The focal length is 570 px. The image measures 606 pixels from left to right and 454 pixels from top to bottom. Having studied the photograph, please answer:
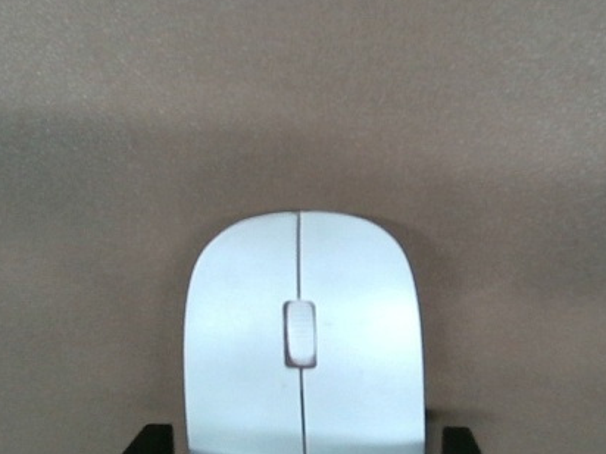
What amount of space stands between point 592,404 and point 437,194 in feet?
0.228

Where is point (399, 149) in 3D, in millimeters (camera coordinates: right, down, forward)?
(24, -19, 140)

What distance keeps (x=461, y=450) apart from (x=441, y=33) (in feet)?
0.335

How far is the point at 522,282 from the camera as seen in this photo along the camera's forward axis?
141 millimetres

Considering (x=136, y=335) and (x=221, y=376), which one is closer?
(x=221, y=376)

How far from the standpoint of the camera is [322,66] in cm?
13.9

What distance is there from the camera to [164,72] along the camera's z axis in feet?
0.471

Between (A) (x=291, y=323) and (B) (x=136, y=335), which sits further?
(B) (x=136, y=335)

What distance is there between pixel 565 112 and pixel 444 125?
29mm

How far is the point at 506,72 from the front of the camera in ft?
0.442

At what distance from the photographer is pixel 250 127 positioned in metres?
0.143

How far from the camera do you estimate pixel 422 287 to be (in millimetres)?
144

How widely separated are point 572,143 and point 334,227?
0.062m

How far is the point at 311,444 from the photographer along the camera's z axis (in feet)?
0.424

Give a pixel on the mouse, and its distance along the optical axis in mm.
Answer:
(303, 403), 128 mm

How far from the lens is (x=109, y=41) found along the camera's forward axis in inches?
5.66

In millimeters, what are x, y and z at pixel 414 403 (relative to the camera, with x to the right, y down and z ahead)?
(25, 40, 127)
